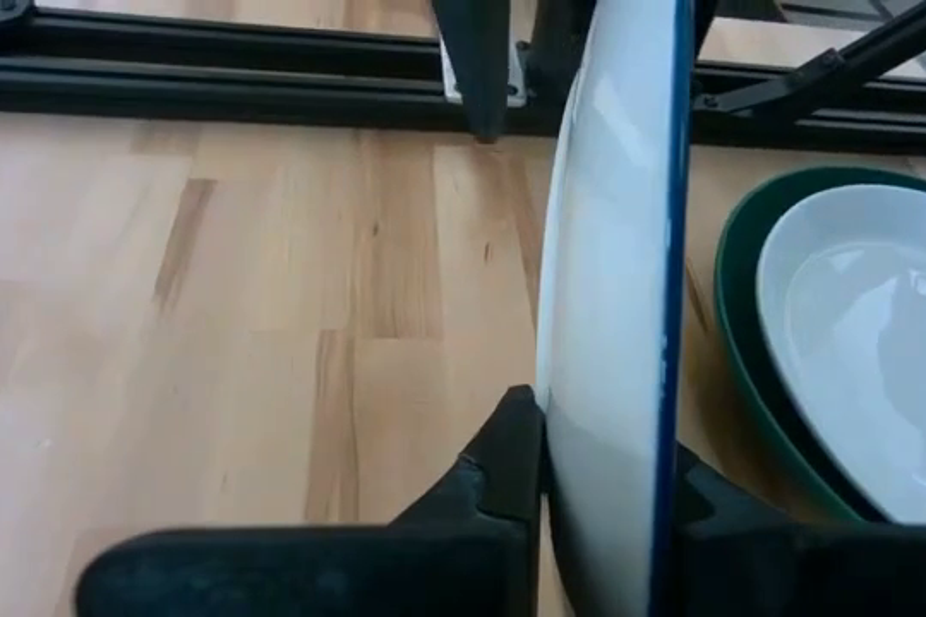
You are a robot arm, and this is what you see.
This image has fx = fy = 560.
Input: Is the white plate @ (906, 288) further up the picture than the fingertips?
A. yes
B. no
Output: A
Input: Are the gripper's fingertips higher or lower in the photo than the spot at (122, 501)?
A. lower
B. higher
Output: B
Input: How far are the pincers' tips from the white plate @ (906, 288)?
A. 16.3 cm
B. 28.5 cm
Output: B
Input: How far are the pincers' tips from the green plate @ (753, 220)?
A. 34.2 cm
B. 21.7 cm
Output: B
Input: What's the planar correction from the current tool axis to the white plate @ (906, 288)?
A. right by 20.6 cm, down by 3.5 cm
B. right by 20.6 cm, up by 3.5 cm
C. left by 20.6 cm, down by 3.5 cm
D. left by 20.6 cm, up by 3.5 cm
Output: A
